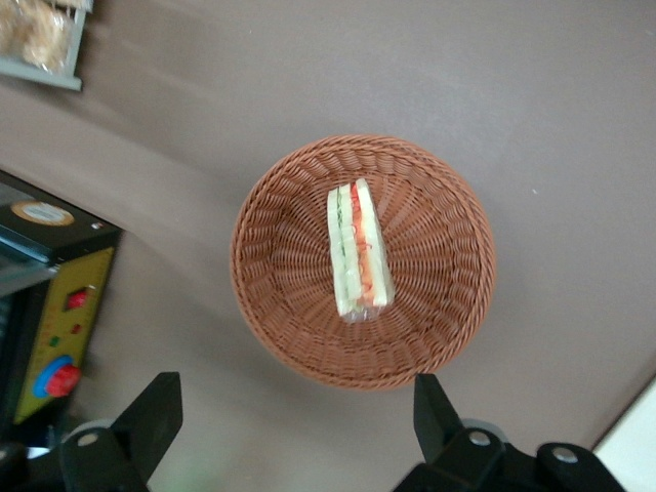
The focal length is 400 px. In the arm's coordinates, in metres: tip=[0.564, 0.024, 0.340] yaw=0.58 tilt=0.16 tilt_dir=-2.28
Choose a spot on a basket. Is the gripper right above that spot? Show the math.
Basket: pixel (434, 222)
Spot straight below the gripper: (352, 255)
Error right in the picture ≈ 0.086 m
Error up in the picture ≈ 0.020 m
Picture right, in the arm's axes = (cos(yaw), sin(yaw)) = (cos(0.58), sin(0.58)) = (0.836, 0.548)
Picture up, in the arm's axes = (-sin(yaw), cos(yaw)) = (-0.548, 0.836)
Move = error right · picture right + error up · picture up = 0.086 · (0.836, 0.548) + 0.020 · (-0.548, 0.836) = (0.061, 0.064) m
Target = tip + move = (0.564, 0.024) + (0.061, 0.064) = (0.625, 0.088) m
Distance to move = √(0.061² + 0.064²) = 0.088 m
Lined up (within 0.02 m)? 0.088 ≥ 0.02, so no
